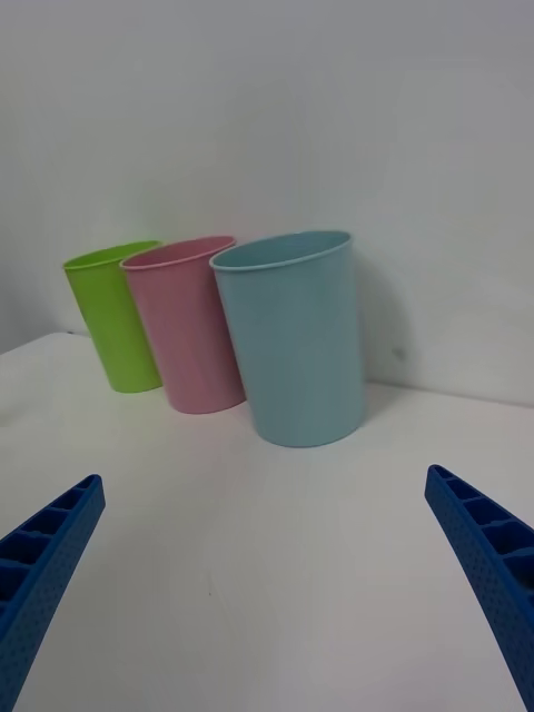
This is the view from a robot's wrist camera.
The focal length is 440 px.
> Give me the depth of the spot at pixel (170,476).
roughly 51.9cm
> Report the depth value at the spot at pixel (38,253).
roughly 102.5cm
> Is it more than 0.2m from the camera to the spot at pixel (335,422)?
yes
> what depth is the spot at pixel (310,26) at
roughly 46.8cm
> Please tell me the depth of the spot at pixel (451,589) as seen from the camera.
roughly 32.5cm
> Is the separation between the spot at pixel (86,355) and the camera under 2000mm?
yes
